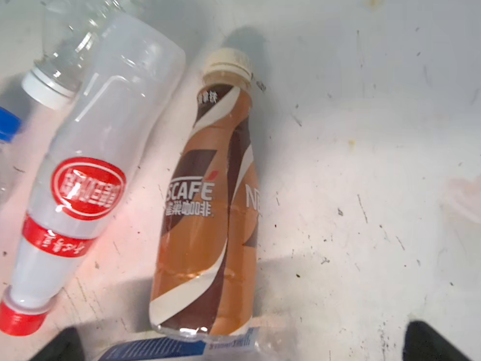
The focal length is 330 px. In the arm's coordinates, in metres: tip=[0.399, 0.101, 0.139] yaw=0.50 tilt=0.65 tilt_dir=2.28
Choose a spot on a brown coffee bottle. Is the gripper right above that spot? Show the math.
Brown coffee bottle: pixel (209, 212)
Spot straight below the gripper: (267, 267)
Offset right in the picture ≈ -0.026 m
Offset up in the picture ≈ 0.035 m
Picture right, in the arm's axes = (cos(yaw), sin(yaw)) = (cos(0.50), sin(0.50)) = (0.878, 0.479)
Picture up, in the arm's axes = (-sin(yaw), cos(yaw)) = (-0.479, 0.878)
Move = offset right · picture right + offset up · picture up = -0.026 · (0.878, 0.479) + 0.035 · (-0.479, 0.878) = (-0.040, 0.018) m
New position = tip + move = (0.399, 0.101) + (-0.040, 0.018) = (0.359, 0.119) m
Distance to move = √((-0.040)² + 0.018²) = 0.044 m
Lined up (within 0.02 m)? 0.044 ≥ 0.02, so no
